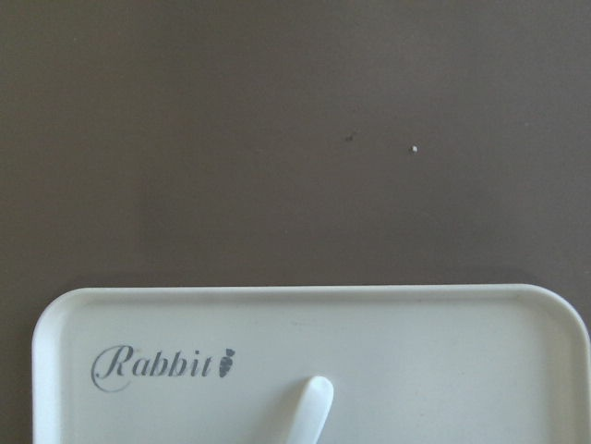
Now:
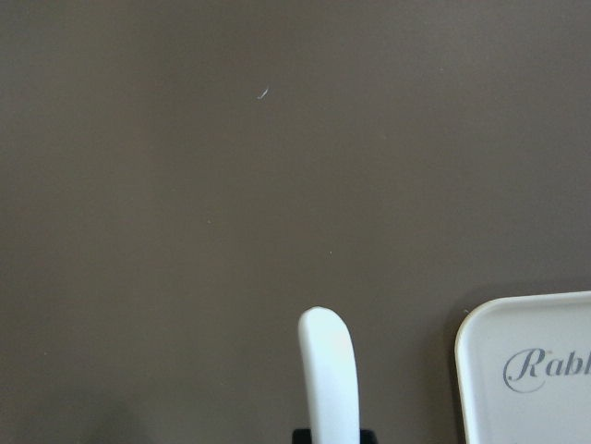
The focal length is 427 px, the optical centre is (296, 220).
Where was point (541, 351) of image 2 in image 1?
[130, 348]
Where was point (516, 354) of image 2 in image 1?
[106, 350]
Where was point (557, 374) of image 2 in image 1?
[142, 374]
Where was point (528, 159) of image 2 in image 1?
[144, 143]
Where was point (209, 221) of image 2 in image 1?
out of view
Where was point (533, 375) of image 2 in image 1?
[119, 373]
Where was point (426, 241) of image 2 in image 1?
[36, 222]
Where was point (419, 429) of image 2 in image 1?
[9, 425]
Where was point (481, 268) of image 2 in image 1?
[86, 256]
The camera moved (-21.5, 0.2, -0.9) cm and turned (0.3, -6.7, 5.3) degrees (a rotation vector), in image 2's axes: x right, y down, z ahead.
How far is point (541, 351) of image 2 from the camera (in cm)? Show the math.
In image 1: (130, 348)
Lens distortion: small
Corrected for the turn = (130, 348) rotated by (-0.3, 6.7, -5.3) degrees = (197, 358)
Shift in x = 197 - 541 = -344 px
Pixels from centre = 197 - 296 = -99 px
Depth = (focal length × move right - pixels from centre × move ahead) / shift = (427 × (-21.5) - (-99) × (-0.9)) / (-344) = (-9180.5 - 89.1) / (-344) = -9269.6 / (-344) = 26.9 cm
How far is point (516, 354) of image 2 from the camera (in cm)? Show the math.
In image 1: (106, 350)
Lens distortion: small
Corrected for the turn = (106, 350) rotated by (-0.3, 6.7, -5.3) degrees = (175, 361)
Shift in x = 175 - 516 = -341 px
Pixels from centre = 175 - 296 = -121 px
Depth = (focal length × move right - pixels from centre × move ahead) / shift = (427 × (-21.5) - (-121) × (-0.9)) / (-341) = (-9180.5 - 108.9) / (-341) = -9289.4 / (-341) = 27.2 cm
